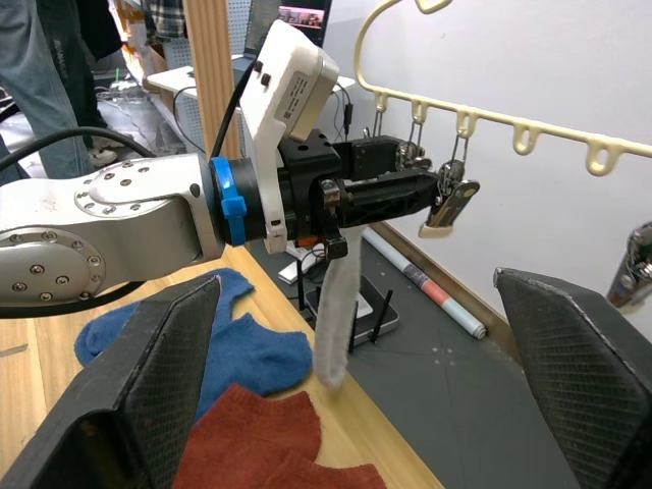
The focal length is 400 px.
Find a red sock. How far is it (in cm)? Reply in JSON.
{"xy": [297, 473], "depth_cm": 28.7}
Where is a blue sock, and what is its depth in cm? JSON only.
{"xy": [255, 357], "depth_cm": 37.0}
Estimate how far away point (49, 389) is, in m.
0.336
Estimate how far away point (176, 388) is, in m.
0.074
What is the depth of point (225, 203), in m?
0.201
